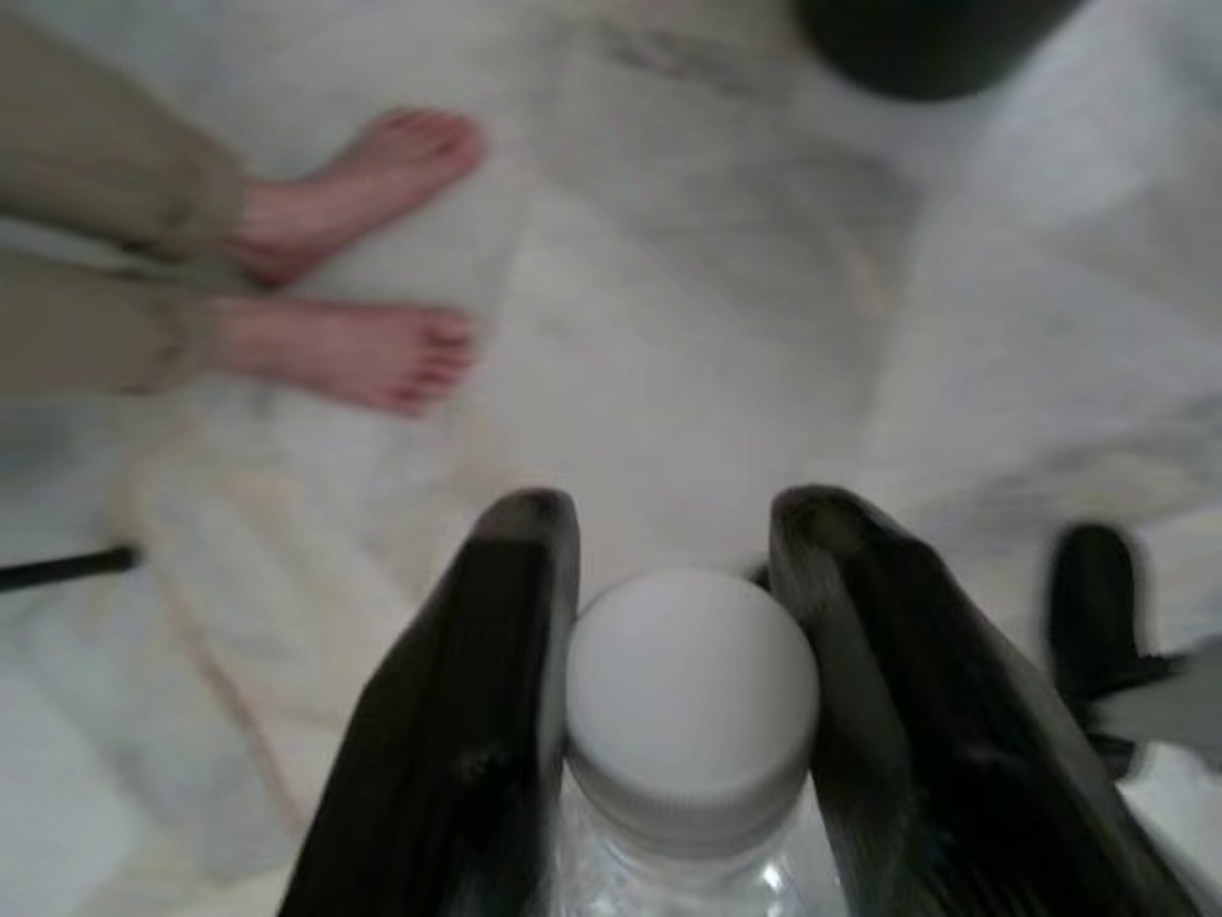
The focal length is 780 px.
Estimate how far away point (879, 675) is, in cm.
6.5
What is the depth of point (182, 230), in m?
0.61
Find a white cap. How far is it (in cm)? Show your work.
Location: (694, 677)
Edge pixels: (692, 570), (692, 854)
Size in the image = 854 - 570 = 284 px
Actual size ≈ 2.9 cm
Distance = focal length · actual size / size in the image = 780 · 2.9 / 284 = 8.0 cm
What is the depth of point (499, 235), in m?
0.70
